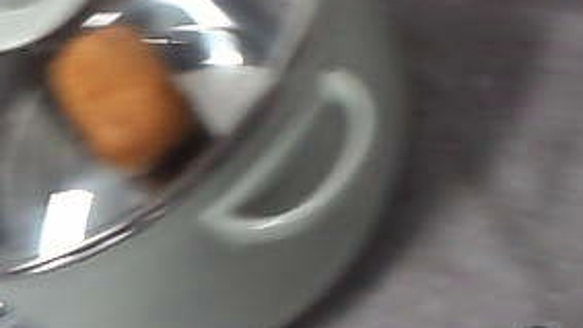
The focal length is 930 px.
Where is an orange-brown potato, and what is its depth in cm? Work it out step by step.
Pixel: (120, 97)
Endpoints: (76, 130), (164, 64)
Size in pixels = √((164 − 76)² + (130 − 64)²) = 110 px
True size ≈ 5.1 cm
Depth = focal length × true size / size in pixels = 930 × 5.1 / 110 = 43.1 cm
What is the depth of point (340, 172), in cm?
32.9
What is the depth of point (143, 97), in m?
0.425
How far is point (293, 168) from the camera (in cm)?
34.9
